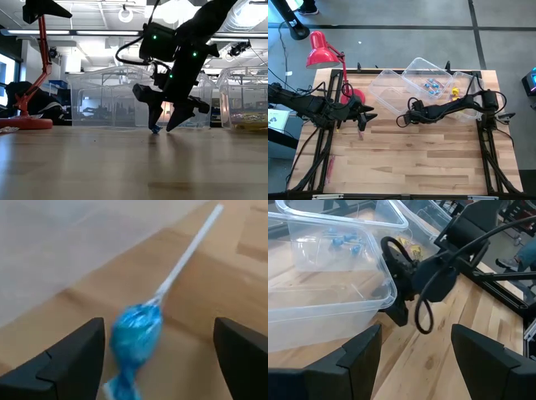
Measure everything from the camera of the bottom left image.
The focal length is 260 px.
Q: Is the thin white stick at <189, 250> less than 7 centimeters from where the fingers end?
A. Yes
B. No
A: A
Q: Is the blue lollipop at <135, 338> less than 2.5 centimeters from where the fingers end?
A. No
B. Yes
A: B
